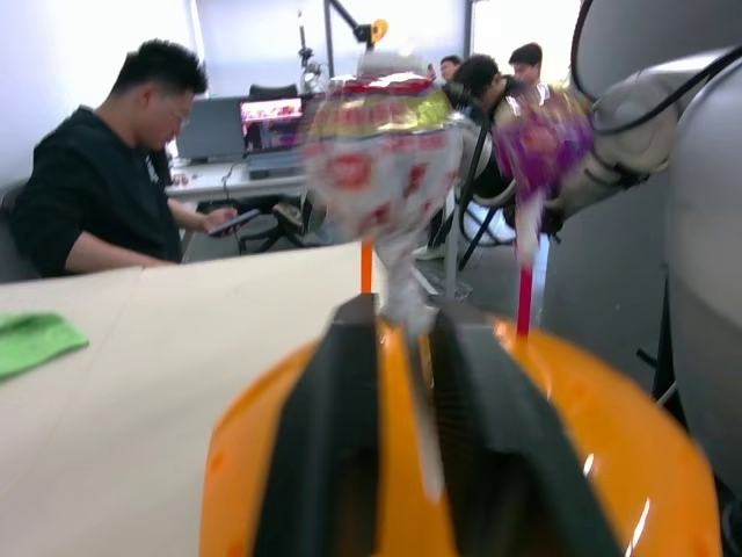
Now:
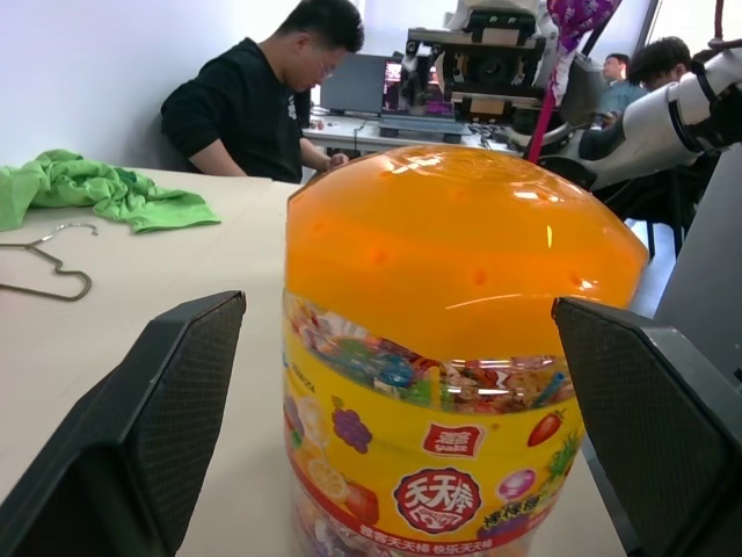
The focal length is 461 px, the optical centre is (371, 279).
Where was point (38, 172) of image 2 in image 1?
out of view
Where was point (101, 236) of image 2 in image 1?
out of view
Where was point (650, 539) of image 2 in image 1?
on the gripper
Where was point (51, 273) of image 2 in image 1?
out of view
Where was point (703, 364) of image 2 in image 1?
on the gripper
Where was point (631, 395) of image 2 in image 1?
on the gripper
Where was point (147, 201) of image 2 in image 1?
out of view
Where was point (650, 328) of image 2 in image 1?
on the gripper
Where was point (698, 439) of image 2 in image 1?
on the gripper
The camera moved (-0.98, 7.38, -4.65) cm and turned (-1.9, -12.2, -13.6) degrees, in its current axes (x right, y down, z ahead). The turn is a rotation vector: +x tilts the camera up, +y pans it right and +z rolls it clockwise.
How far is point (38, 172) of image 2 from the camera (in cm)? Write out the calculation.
In image 1: out of view, so can't triangulate
Estimated depth ≈ 62.5 cm
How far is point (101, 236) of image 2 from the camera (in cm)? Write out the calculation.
In image 1: out of view, so can't triangulate
Estimated depth ≈ 61.0 cm
